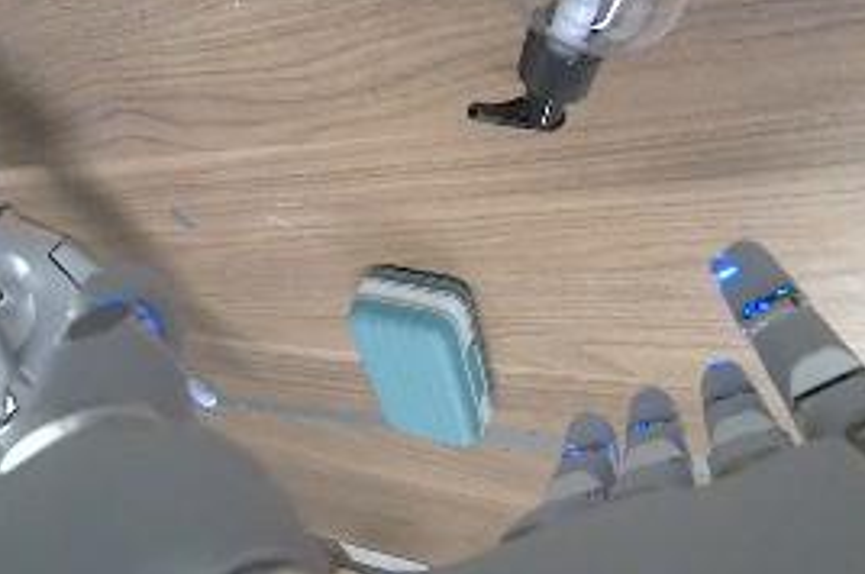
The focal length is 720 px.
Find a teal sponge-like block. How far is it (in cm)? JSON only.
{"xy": [408, 314], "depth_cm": 43.6}
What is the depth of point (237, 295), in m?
0.58
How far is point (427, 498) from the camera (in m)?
0.70
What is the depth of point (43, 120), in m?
0.51
